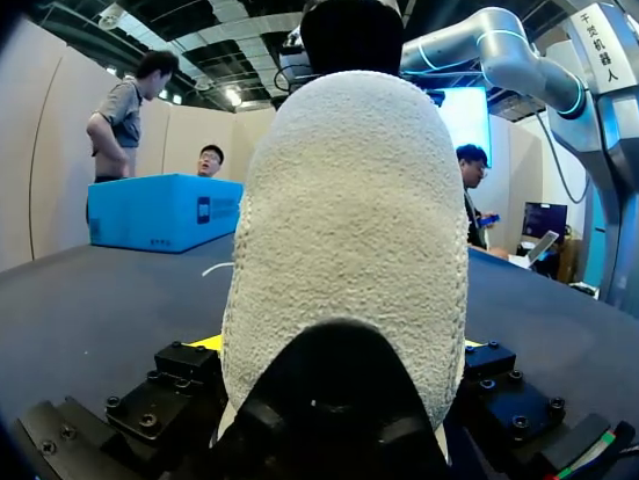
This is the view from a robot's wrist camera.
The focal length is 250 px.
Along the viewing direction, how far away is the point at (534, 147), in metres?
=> 1.866 m
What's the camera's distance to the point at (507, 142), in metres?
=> 1.840 m
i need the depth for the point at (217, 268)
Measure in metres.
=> 0.323 m
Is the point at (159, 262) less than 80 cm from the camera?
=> Yes
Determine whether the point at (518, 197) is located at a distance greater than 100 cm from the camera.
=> Yes
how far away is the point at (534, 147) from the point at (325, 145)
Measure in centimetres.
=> 322.4 cm
